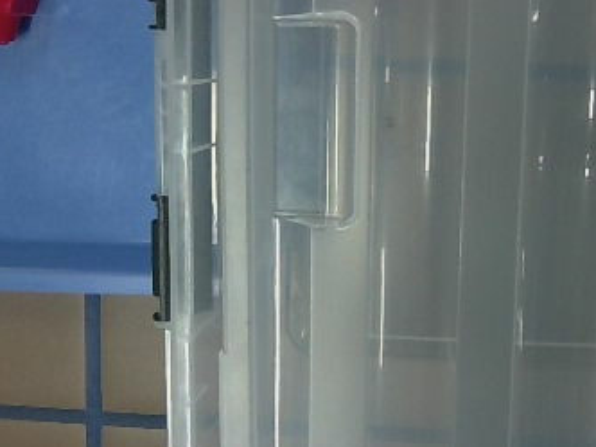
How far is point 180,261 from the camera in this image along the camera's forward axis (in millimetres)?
330

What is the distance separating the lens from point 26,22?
50.6 cm

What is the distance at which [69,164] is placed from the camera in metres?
0.523

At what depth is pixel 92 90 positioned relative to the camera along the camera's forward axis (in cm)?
51.1

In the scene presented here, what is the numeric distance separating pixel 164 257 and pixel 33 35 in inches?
9.40

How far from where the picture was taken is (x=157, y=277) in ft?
1.107

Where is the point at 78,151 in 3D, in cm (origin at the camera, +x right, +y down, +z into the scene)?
(-13.2, -4.4, 52.1)

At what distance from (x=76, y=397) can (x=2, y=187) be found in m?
0.142

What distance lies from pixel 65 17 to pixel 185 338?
0.835 ft

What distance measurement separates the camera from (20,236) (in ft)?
1.766

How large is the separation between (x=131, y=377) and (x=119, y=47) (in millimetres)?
208

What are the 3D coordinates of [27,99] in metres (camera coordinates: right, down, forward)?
(-0.161, -0.075, 0.518)

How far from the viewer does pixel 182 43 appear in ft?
1.037

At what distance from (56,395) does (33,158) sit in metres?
0.154

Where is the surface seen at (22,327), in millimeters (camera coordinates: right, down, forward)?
(-172, 65, 553)

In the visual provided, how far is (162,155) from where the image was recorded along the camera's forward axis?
12.84 inches

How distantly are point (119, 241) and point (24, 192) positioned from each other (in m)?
0.065

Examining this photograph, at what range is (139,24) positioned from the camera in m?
0.497
